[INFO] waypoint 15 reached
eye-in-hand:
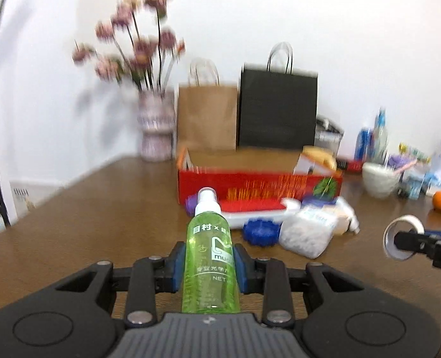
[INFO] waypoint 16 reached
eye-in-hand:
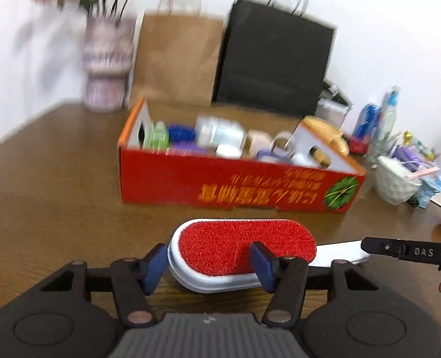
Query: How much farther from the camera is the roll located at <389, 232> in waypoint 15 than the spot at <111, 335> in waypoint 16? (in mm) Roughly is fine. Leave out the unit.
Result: 149
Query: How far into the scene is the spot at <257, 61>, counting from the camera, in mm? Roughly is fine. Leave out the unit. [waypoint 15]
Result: 785
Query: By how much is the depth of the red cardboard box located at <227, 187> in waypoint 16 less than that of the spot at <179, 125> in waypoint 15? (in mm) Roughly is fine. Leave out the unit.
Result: 553
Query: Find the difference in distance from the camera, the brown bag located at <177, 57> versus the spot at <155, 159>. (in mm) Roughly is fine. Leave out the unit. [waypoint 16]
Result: 289
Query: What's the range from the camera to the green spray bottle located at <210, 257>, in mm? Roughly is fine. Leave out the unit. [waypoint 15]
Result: 134
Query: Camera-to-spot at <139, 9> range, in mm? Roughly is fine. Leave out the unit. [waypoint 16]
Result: 486
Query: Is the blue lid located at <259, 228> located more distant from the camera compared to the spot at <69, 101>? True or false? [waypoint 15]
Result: False
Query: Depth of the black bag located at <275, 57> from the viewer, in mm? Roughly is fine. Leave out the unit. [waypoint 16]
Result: 492
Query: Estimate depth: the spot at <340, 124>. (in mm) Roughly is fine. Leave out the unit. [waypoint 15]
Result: 843
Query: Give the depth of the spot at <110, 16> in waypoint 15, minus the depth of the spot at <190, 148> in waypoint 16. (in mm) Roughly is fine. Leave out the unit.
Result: 366
